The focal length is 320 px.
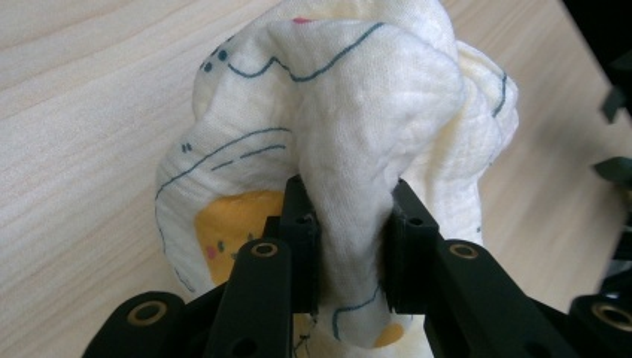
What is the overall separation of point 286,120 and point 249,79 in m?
0.01

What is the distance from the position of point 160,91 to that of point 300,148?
0.10 m

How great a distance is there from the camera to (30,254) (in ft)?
0.41

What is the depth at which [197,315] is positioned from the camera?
0.06 metres

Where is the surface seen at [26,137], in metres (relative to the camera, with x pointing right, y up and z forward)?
(-0.119, 0.017, 0.131)

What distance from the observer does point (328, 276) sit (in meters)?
0.08

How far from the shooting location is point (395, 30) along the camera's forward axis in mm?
78

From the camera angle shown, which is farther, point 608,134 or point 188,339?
point 608,134

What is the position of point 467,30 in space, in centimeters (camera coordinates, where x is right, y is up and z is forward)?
(12.2, 12.0, 25.9)

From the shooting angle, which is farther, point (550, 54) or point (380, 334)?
point (550, 54)

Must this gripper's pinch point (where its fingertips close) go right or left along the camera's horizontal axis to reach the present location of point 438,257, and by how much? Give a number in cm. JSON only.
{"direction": "right", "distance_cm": 1.7}

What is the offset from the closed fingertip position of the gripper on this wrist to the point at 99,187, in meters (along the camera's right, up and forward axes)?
(-0.104, 0.004, 0.026)

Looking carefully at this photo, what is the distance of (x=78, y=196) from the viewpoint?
0.14 metres

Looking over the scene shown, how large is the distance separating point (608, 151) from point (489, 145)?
32.0 centimetres

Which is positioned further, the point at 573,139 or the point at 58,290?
the point at 573,139

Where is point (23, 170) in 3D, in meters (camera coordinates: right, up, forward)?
(-0.118, 0.003, 0.129)

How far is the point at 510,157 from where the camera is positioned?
257 millimetres

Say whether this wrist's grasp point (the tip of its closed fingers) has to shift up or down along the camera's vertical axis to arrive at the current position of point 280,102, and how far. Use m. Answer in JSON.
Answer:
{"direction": "up", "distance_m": 0.029}

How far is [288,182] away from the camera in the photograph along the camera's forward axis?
0.10m

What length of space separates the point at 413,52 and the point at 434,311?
0.06 metres

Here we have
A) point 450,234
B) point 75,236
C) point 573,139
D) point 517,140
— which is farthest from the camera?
point 573,139

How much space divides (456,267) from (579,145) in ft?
1.05

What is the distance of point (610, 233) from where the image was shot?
29.8cm

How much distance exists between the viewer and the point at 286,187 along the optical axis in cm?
9.5

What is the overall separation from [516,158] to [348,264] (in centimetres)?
23.9

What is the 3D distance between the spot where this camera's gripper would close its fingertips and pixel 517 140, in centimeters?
22.0

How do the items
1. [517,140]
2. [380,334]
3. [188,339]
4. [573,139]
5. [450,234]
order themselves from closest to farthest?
1. [188,339]
2. [380,334]
3. [450,234]
4. [517,140]
5. [573,139]
